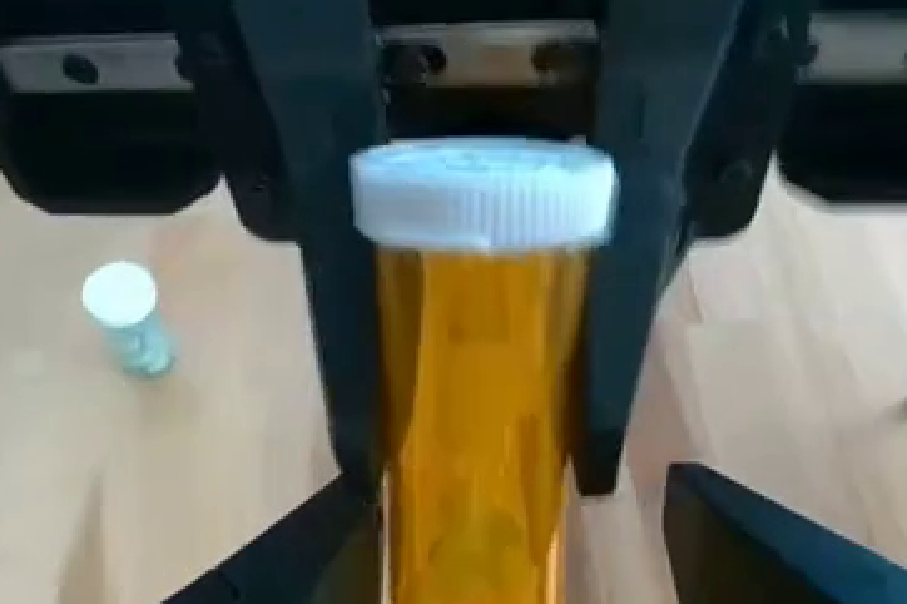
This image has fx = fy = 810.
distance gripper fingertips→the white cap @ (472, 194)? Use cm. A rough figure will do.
Approx. 5 cm.

